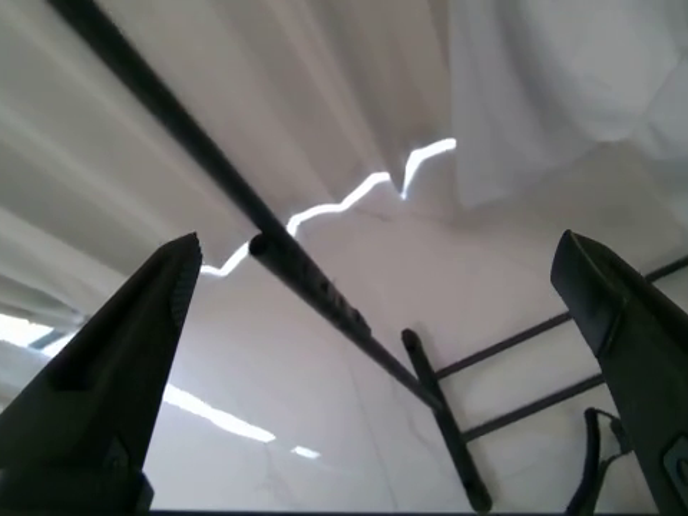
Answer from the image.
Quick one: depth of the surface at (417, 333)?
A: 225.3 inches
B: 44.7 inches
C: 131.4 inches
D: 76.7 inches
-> B
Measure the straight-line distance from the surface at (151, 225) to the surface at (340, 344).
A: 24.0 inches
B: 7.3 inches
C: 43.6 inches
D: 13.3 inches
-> A
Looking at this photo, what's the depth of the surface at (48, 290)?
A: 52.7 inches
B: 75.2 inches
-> A
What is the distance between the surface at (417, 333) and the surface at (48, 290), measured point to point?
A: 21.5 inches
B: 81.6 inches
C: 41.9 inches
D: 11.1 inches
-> C
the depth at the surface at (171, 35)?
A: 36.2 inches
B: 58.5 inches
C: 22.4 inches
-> A
